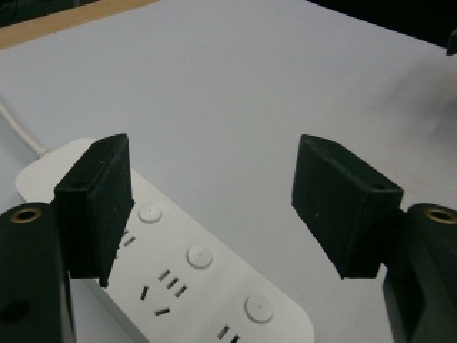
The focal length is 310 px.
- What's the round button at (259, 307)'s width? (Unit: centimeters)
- 1.4cm
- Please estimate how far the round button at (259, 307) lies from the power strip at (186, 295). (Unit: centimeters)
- 3.9cm
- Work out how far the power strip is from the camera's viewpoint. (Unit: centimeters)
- 16.6cm
